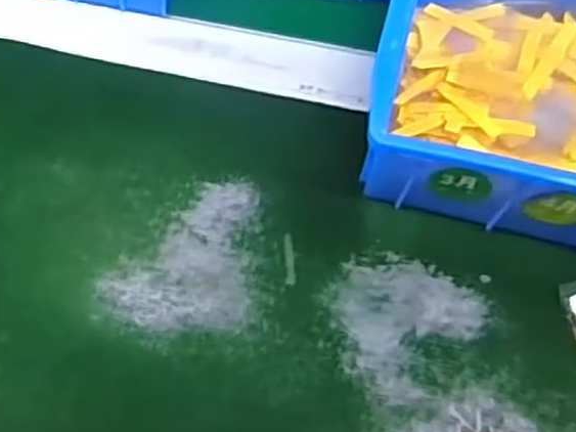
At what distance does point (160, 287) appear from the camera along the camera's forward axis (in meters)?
0.342

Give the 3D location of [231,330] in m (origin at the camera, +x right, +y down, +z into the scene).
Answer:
(-0.028, 0.057, 0.336)

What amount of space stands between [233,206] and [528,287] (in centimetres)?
15.4

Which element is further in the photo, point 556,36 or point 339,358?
point 556,36

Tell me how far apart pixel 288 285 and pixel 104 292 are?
0.306ft

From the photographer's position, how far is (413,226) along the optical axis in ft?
1.240

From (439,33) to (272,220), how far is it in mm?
133

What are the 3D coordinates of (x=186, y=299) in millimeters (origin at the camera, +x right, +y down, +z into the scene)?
(-51, 42, 341)

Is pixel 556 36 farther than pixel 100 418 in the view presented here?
Yes

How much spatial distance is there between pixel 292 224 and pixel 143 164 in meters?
0.087

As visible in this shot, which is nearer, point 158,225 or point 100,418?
point 100,418

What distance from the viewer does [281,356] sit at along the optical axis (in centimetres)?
33.2

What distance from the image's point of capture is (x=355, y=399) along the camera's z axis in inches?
12.85

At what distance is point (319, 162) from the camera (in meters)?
0.385

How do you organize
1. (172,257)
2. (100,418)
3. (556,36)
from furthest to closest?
(556,36), (172,257), (100,418)

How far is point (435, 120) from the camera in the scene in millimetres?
362

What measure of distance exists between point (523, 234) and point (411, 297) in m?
0.069

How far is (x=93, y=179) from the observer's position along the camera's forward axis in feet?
1.194

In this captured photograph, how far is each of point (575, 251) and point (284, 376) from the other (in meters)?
0.163

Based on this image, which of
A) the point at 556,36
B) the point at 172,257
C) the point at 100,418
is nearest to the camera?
the point at 100,418

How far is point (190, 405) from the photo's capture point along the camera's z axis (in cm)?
31.5

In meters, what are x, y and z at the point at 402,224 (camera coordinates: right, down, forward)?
(0.059, 0.006, 0.377)

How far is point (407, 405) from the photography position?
0.327 metres
